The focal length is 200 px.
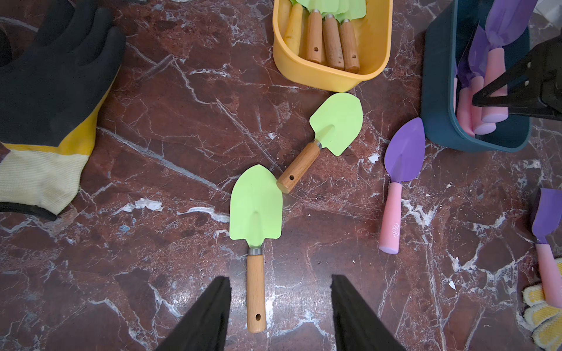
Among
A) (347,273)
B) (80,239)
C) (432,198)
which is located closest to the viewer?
(80,239)

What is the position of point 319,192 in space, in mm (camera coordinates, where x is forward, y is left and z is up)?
(300, -60, -26)

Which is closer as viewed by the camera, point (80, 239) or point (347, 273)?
point (80, 239)

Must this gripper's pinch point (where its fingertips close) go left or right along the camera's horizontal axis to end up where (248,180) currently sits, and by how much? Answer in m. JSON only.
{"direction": "left", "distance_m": 0.043}

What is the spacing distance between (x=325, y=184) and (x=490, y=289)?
36.2cm

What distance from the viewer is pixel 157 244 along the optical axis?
0.248 meters

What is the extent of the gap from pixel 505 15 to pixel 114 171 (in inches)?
23.02

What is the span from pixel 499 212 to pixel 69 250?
682mm

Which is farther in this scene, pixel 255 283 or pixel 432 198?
pixel 432 198

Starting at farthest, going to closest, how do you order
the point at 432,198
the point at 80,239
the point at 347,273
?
the point at 432,198 → the point at 347,273 → the point at 80,239

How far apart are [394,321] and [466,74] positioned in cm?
42.7

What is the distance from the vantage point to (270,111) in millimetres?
295

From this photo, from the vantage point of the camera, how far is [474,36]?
351mm

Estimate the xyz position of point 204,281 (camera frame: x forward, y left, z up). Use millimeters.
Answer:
(257, 98, -130)

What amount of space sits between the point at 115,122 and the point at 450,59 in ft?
1.578

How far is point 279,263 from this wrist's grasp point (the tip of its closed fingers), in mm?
196

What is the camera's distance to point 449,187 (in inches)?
13.99

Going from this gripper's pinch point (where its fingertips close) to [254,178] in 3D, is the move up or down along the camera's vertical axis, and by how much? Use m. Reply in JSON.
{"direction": "up", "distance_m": 0.045}

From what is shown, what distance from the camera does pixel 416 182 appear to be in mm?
341

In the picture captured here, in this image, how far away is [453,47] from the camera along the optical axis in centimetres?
29.8

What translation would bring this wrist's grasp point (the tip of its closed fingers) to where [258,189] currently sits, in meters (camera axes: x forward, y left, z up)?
(0.181, 0.030, 0.031)

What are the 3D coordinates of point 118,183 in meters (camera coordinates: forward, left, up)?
(0.245, 0.201, -0.010)

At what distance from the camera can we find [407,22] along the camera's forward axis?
0.367 metres

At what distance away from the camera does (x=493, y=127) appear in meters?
0.309

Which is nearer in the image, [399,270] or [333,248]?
[333,248]

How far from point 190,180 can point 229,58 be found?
17.3 centimetres

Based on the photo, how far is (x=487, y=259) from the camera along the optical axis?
0.360 metres
